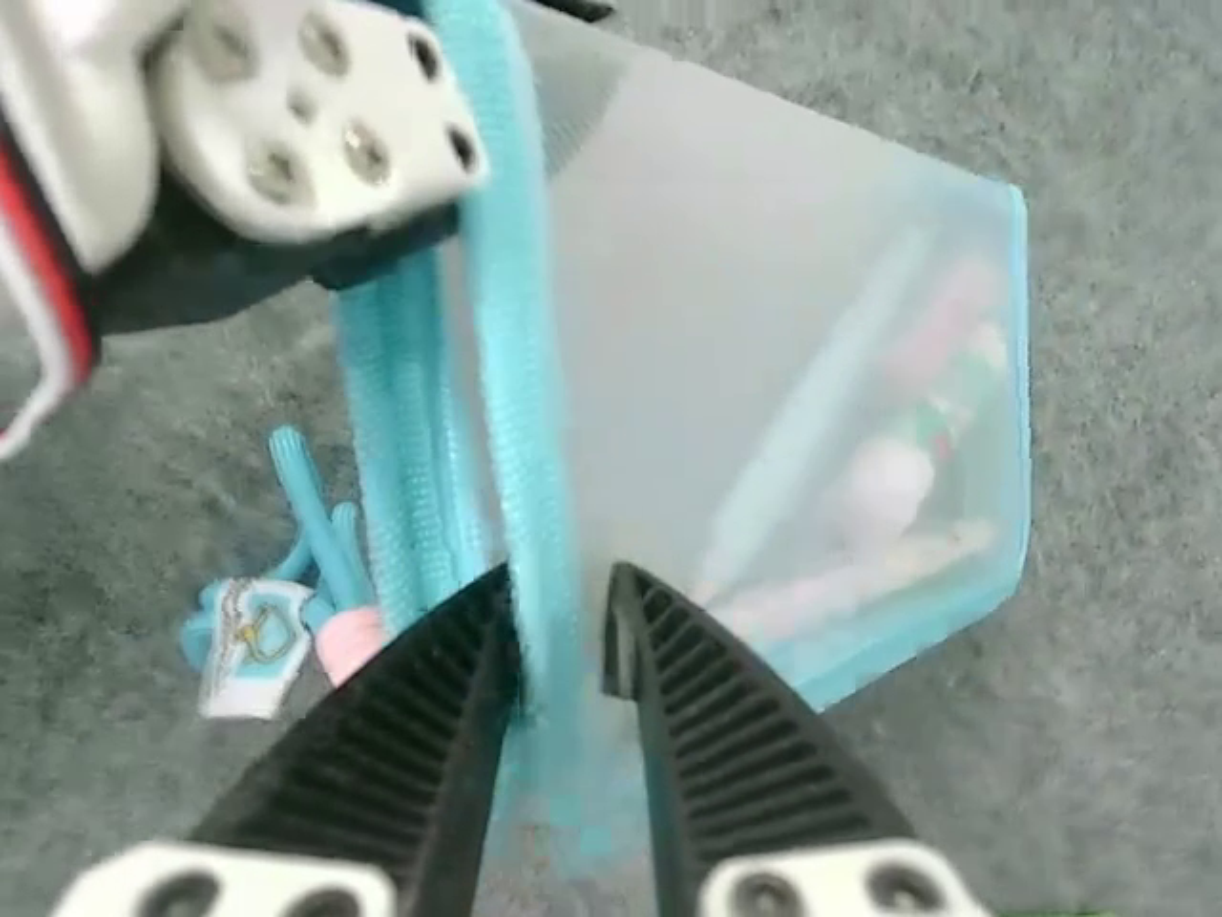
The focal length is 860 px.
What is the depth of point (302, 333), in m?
0.227
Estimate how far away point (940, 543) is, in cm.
24.8
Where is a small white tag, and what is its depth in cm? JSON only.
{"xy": [260, 639], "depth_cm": 22.1}
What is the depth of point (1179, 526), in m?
0.285
